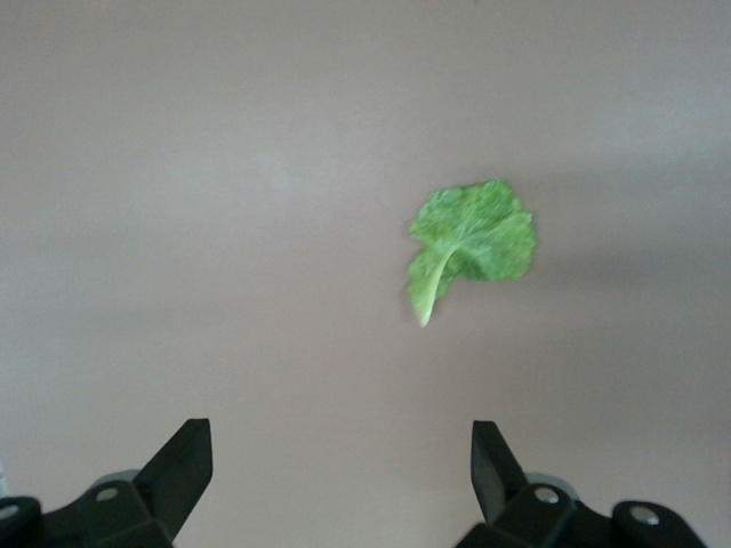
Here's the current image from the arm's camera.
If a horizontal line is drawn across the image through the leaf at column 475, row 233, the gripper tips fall below it.
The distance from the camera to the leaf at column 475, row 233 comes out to 47.5 centimeters.
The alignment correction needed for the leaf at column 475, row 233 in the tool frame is 12.4 centimeters to the right and 8.3 centimeters up.
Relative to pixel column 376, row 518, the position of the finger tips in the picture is higher.
